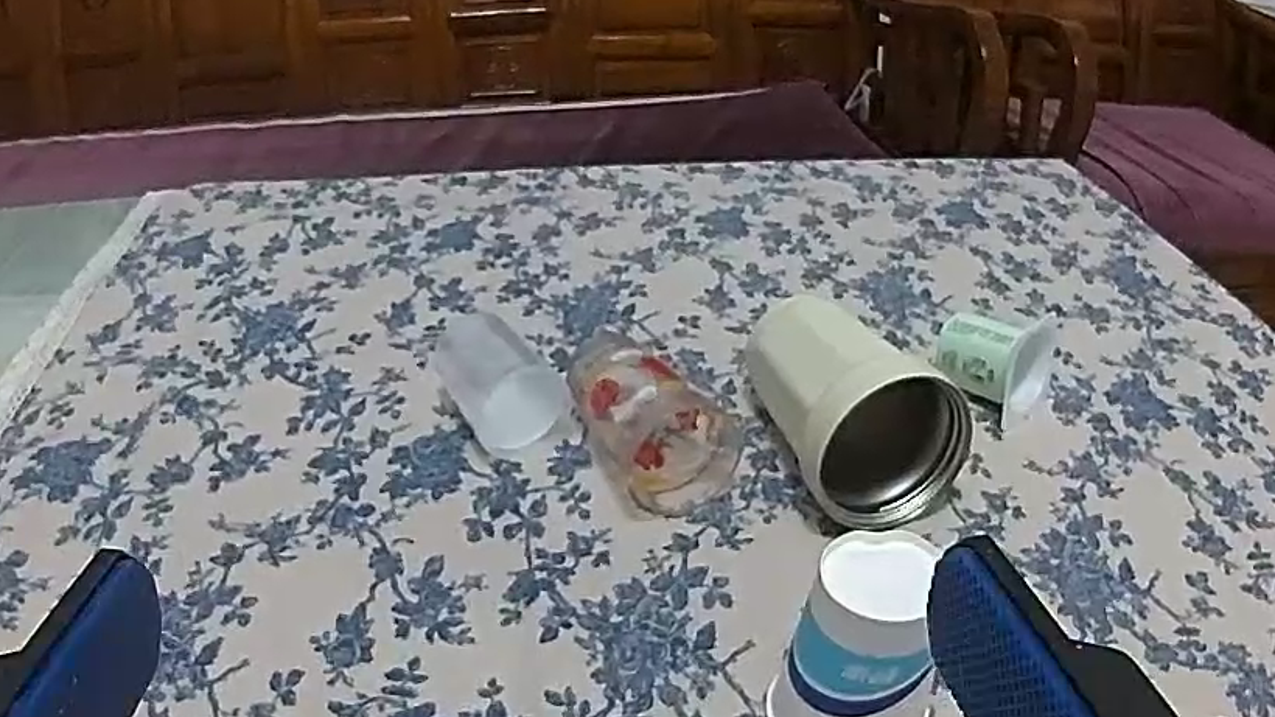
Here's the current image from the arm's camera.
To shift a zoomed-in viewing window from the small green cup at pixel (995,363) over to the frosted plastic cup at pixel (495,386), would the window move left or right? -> Left
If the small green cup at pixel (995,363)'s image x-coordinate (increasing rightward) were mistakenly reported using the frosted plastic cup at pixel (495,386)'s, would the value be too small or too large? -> Too small
